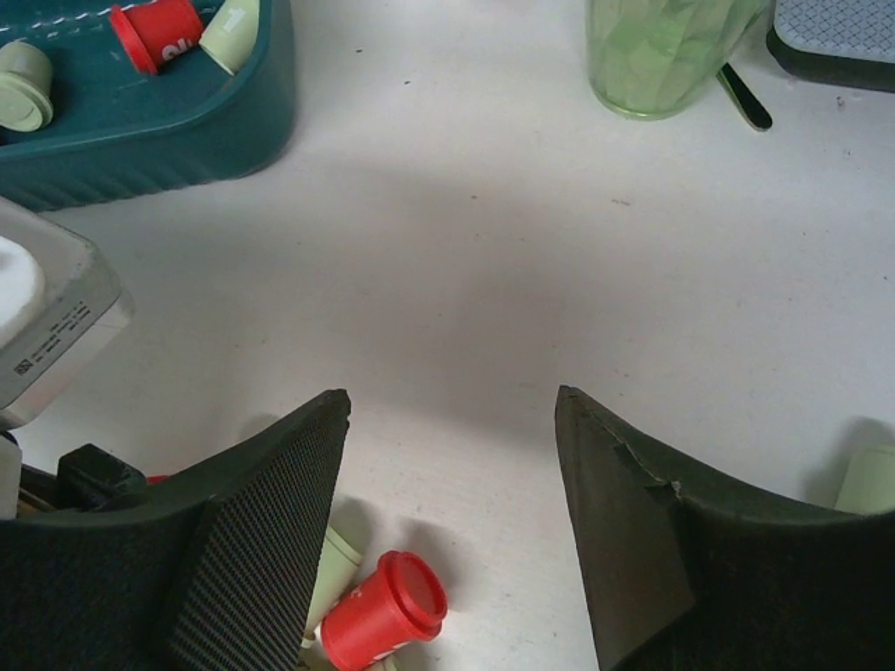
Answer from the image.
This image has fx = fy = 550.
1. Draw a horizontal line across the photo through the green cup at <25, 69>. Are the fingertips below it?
Yes.
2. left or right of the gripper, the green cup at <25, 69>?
Left, judging by the image.
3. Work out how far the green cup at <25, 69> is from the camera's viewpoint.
Roughly 30.1 cm from the viewpoint.
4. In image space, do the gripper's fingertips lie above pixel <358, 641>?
Yes.
